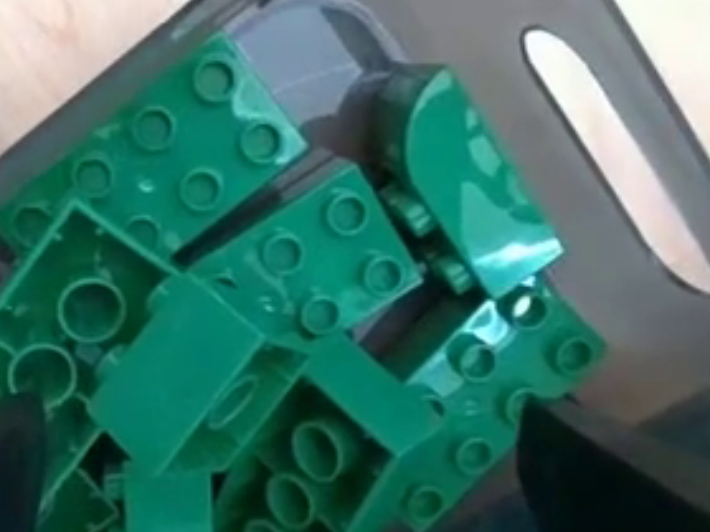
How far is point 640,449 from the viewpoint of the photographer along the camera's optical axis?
3.68 inches

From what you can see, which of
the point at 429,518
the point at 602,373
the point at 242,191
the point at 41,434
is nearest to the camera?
the point at 41,434

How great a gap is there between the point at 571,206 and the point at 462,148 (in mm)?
49

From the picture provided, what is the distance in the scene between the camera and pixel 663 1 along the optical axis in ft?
0.69

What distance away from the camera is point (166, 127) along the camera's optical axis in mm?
163

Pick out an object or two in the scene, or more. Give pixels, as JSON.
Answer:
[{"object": "green-filled bin", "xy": [617, 150]}]

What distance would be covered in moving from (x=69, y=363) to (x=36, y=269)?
0.02 m

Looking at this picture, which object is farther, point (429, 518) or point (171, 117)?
point (429, 518)

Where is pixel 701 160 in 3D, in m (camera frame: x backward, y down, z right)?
(-0.131, -0.015, 0.050)

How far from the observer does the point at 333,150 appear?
0.655 feet

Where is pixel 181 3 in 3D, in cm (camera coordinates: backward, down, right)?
(-18.5, -6.1, -4.0)

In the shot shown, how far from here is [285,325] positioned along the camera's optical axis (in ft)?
0.56

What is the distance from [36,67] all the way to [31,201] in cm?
4.2

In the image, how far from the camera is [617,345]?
227mm

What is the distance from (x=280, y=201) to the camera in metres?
0.18

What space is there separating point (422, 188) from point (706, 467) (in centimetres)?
9.3

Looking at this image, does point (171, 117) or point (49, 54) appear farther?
point (49, 54)

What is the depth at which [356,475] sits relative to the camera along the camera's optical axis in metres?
0.16
